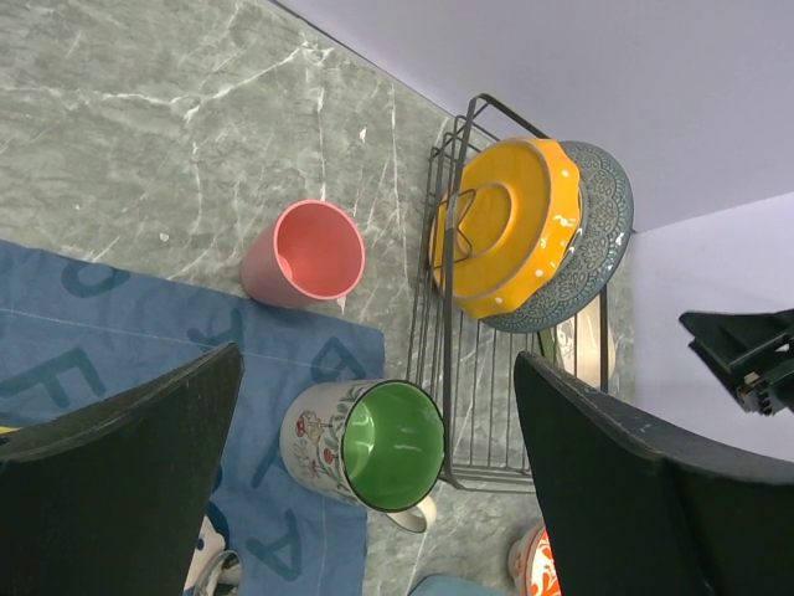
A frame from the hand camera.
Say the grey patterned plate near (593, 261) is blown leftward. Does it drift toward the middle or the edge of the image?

The middle

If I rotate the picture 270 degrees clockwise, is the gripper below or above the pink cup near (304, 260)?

Above

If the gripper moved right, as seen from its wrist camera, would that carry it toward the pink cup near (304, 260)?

No

